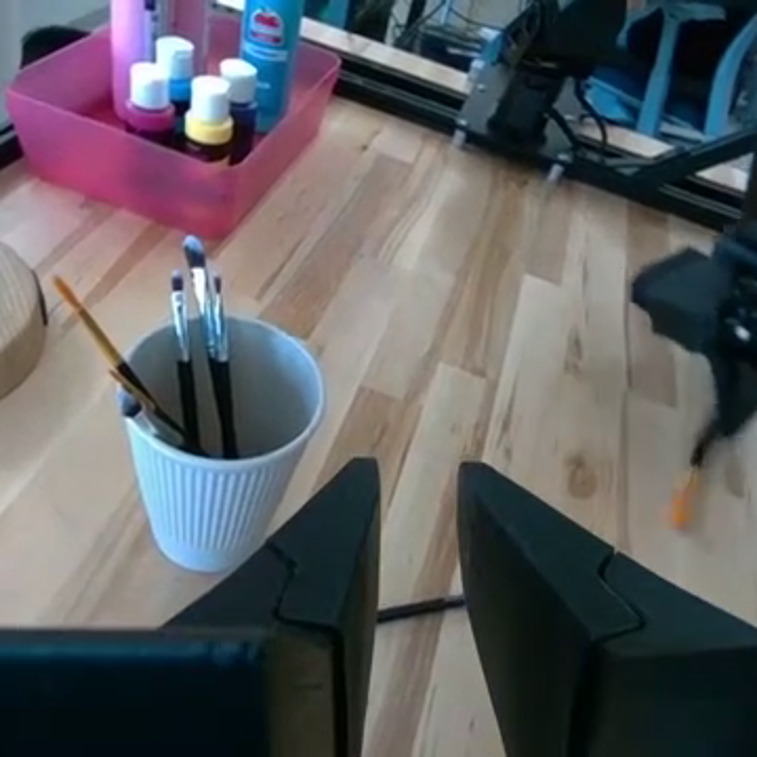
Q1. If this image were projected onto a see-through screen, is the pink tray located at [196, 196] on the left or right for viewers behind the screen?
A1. right

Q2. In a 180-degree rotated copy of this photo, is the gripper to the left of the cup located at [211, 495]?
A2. yes

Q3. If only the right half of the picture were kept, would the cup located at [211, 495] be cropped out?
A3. yes

